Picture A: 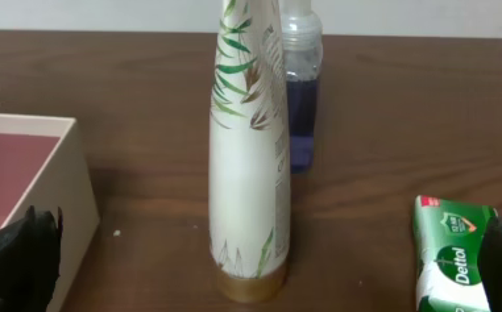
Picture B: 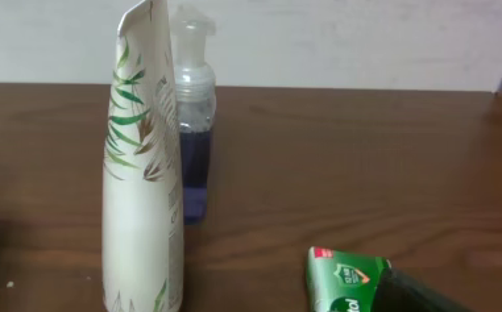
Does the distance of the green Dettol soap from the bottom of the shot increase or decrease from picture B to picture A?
increase

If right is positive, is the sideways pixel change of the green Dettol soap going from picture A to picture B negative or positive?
negative

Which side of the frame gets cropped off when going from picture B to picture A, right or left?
right

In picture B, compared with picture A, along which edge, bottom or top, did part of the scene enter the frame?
top

